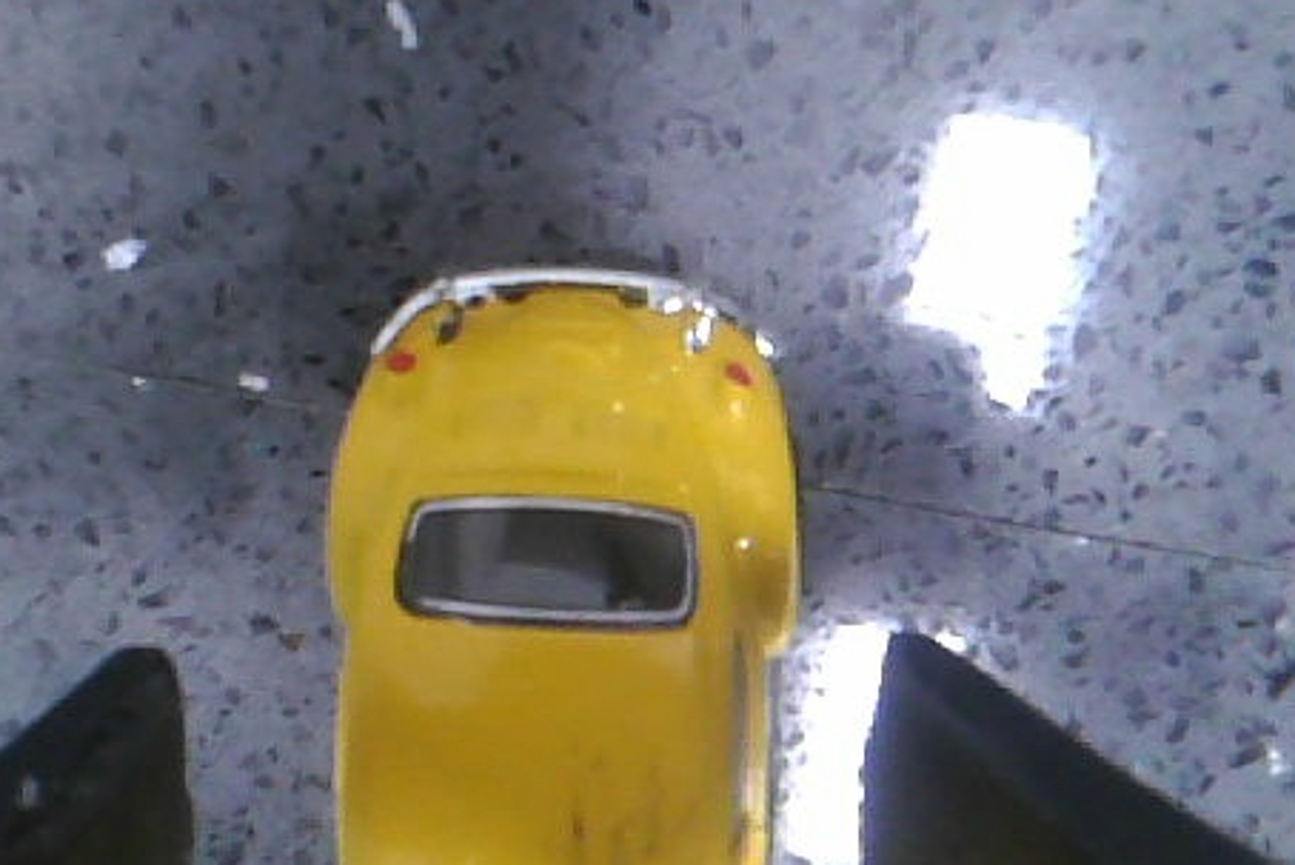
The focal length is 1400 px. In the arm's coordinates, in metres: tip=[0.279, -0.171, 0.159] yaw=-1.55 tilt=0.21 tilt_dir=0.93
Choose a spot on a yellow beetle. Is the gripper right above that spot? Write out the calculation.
Yellow beetle: pixel (563, 509)
Where the gripper would land: (508, 810)
Gap right in the image ≈ 0.001 m
Gap up in the image ≈ 0.023 m
Image right, in the arm's axes = (cos(yaw), sin(yaw)) = (cos(-1.55), sin(-1.55)) = (0.021, -1.000)
Image up, in the arm's axes = (-sin(yaw), cos(yaw)) = (1.000, 0.021)
Move = gap right × image right + gap up × image up = 0.001 × (0.021, -1.000) + 0.023 × (1.000, 0.021) = (0.023, -0.001) m
Target = tip + move = (0.279, -0.171) + (0.023, -0.001) = (0.302, -0.172) m
Length of the move = √(0.023² + (-0.001)²) = 0.023 m
Lined up (within 0.02 m)? 0.023 ≥ 0.02, so no
